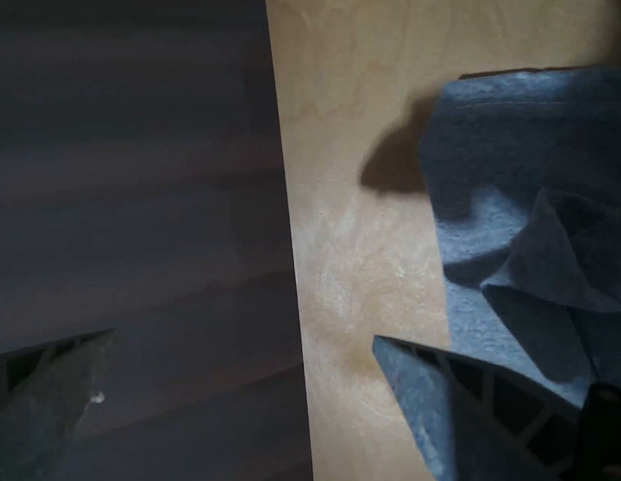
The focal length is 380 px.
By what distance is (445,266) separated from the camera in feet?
0.516

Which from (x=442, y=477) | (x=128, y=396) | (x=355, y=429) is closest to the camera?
(x=442, y=477)

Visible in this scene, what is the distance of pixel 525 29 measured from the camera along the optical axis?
12.3cm

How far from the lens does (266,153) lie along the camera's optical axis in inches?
31.91

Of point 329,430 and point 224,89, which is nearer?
point 329,430

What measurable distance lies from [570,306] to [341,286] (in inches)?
4.78

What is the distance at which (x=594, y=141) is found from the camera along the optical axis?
4.35 inches

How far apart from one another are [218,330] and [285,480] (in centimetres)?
46.2

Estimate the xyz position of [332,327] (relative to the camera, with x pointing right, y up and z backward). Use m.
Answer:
(0.014, -0.052, -0.233)

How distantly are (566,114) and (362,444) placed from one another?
0.666 feet

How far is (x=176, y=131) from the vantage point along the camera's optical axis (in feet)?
2.248

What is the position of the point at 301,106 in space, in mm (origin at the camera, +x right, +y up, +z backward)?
(-3, 76, -217)

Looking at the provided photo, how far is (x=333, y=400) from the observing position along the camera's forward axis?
0.808 ft

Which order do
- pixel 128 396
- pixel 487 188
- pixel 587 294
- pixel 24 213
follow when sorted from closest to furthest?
pixel 587 294 → pixel 487 188 → pixel 24 213 → pixel 128 396

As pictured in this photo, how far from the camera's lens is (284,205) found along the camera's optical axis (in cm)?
85.0

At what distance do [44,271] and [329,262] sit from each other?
56.3 centimetres

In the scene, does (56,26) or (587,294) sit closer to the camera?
(587,294)

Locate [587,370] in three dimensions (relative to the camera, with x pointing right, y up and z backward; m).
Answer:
(0.087, -0.040, -0.116)

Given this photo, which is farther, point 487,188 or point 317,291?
point 317,291

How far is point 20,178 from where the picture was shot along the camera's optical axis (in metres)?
0.527

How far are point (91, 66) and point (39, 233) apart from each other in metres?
0.303

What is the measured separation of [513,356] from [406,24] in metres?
0.135

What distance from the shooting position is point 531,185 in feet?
0.420
